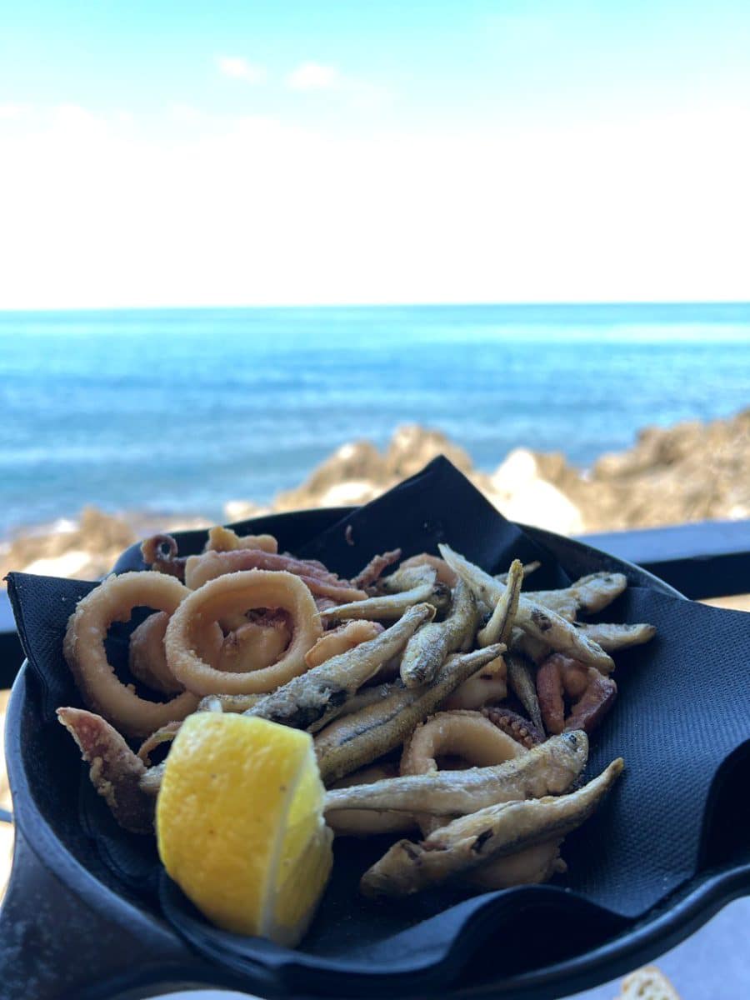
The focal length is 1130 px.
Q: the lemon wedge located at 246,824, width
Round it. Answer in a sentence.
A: The lemon wedge located at 246,824 measures 4 cm across.
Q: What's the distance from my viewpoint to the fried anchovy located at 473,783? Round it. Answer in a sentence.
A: In this image, the depth of the fried anchovy located at 473,783 is roughly 32 cm.
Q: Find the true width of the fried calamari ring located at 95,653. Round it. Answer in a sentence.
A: The fried calamari ring located at 95,653 is approximately 5 cm in width.
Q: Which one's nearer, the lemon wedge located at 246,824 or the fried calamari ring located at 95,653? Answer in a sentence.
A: Comparing how far the lemon wedge located at 246,824 and the fried calamari ring located at 95,653 are from the camera, the nearer is the lemon wedge.
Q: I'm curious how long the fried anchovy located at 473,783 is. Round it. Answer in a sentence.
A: The estimate for the length of the fried anchovy located at 473,783 is 8 cm.
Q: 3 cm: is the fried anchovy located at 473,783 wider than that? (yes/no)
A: No.
